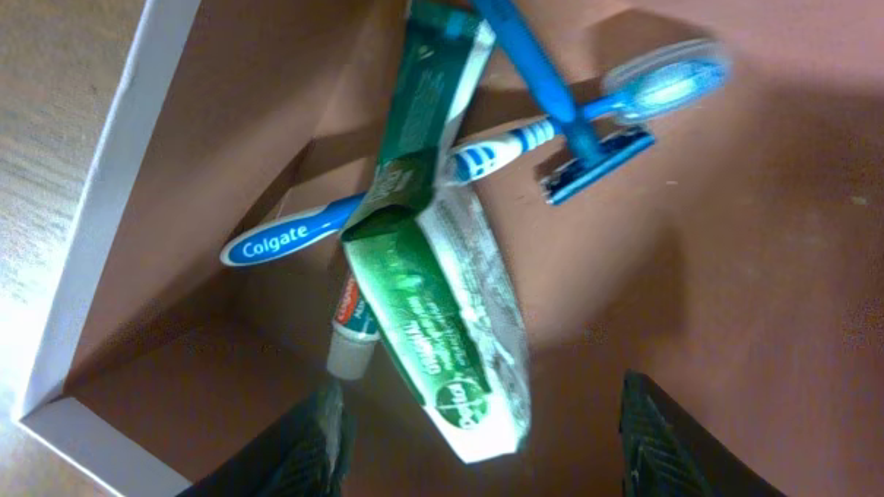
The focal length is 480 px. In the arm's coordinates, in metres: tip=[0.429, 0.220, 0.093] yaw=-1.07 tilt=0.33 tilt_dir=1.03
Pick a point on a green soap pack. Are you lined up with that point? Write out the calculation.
Green soap pack: at (417, 236)
Going straight down, the gripper lands at: (483, 348)
Gap right in the picture: about -0.016 m
Gap up in the picture: about 0.031 m
Picture right, in the arm's axes = (cos(yaw), sin(yaw)) = (cos(-1.07), sin(-1.07)) = (0.480, -0.877)
Picture up, in the arm's axes = (-sin(yaw), cos(yaw)) = (0.877, 0.480)
Move = gap right * picture right + gap up * picture up = -0.016 * (0.480, -0.877) + 0.031 * (0.877, 0.480) = (0.020, 0.029) m
New position = tip + move = (0.429, 0.220) + (0.020, 0.029) = (0.449, 0.249) m
Length of the move = sqrt(0.020^2 + 0.029^2) = 0.035 m
Lined up (within 0.02 m)? 0.035 >= 0.02, so no
